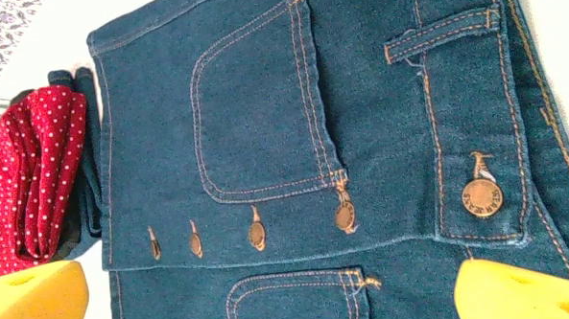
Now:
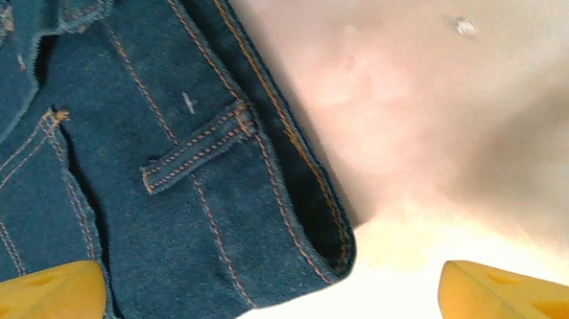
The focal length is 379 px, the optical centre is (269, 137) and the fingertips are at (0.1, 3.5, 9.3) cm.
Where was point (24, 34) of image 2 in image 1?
[375, 215]
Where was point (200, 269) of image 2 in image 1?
out of view
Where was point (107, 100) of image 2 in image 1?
[431, 292]
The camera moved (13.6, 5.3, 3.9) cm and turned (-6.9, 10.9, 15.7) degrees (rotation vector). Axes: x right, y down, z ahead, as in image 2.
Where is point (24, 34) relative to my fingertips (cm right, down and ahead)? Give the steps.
In image 1: (375, 215)
Lens distortion: small
Without the rotation = (375, 215) rotated by (6.9, -10.9, -15.7) degrees = (310, 146)
Disparity in x = 310 − 24 = 286 px
Pixels from centre = 310 − 269 = 41 px
Depth = (focal length × move right − pixels from centre × move ahead) ÷ disparity = (379 × 13.6 − 41 × 3.9) ÷ 286 = (5154.4 − 159.9) ÷ 286 = 4994.5 ÷ 286 = 17.5 cm
Right of the camera ≈ -11.5 cm
Down from the camera ≈ -4.8 cm
From the fingertips = (right, down, depth) − fingertips = (-11.5, -4.8, 17.5) − (0.1, 3.5, 9.3) = (-11.6, -8.3, 8.2) cm
Is that point where the fingertips would close? no
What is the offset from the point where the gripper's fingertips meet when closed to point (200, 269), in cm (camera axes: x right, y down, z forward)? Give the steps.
In image 1: out of view, so can't triangulate
Estimated depth ≈ 15.2 cm
Right of the camera = (x − centre x) × depth ÷ focal length = (200 − 269) × 15.2 ÷ 379 = -2.8 cm
Down from the camera = (y − centre y) × depth ÷ focal length = (269 − 137) × 15.2 ÷ 379 = 5.3 cm
From the fingertips = (right, down, depth) − fingertips = (-2.8, 5.3, 15.2) − (0.1, 3.5, 9.3) = (-2.9, 1.8, 5.9) cm
Is that point where the fingertips would close? no
